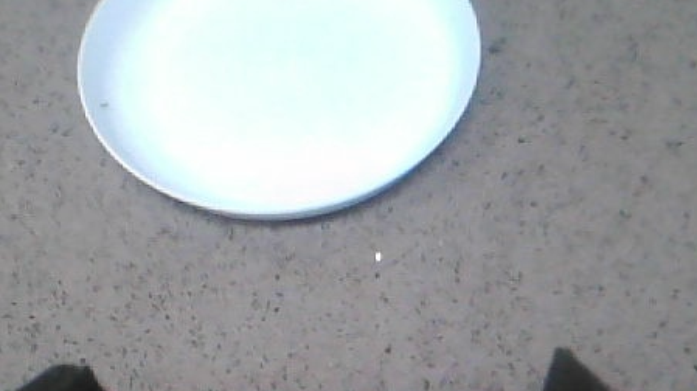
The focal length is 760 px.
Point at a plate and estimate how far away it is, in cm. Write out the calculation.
Position in the image: (281, 59)
Opposite edges: (78, 65), (478, 65)
Apparent size = 478 − 78 = 400 px
Physical size ≈ 18.4 cm
Distance = focal length × physical size ÷ apparent size = 760 × 18.4 ÷ 400 = 35.0 cm
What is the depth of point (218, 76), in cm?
37.1
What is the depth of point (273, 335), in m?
0.302
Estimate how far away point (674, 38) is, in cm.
36.3
